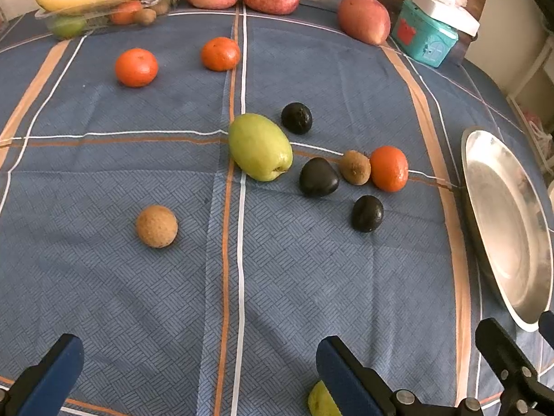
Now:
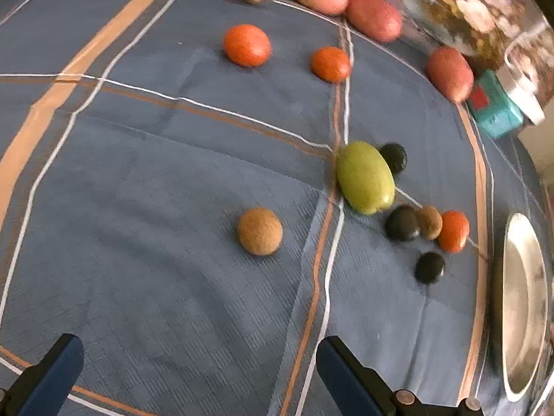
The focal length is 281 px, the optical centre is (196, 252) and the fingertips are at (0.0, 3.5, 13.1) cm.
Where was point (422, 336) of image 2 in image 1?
[379, 289]
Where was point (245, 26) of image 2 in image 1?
[129, 52]
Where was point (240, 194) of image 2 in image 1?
[142, 200]
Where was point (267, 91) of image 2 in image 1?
[161, 101]
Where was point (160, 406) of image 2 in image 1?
[105, 398]
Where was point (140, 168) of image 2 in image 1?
[61, 202]
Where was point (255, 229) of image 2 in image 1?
[145, 225]
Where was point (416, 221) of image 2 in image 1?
[332, 170]
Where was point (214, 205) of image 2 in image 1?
[121, 216]
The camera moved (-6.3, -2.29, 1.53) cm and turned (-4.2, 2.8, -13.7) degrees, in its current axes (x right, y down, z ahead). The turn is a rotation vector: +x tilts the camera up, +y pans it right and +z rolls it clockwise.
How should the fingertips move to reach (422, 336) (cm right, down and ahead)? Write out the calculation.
Same point in image 1: (379, 289)
Lens distortion: too large to triangulate
Depth: about 15.7 cm
Right of the camera: about 17.4 cm
Down from the camera: about 6.4 cm
From the fingertips = (right, down, depth) - fingertips = (17.4, 6.4, 15.7) - (0.0, 3.5, 13.1) = (17.4, 2.9, 2.6) cm
Between the fingers? no
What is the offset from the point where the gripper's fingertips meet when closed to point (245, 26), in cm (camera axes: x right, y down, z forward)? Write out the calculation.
Same point in image 1: (129, 52)
Lens distortion: too large to triangulate
Depth: about 16.8 cm
Right of the camera: about 3.9 cm
Down from the camera: about -18.0 cm
From the fingertips = (right, down, depth) - fingertips = (3.9, -18.0, 16.8) - (0.0, 3.5, 13.1) = (3.9, -21.5, 3.7) cm
Between the fingers? no
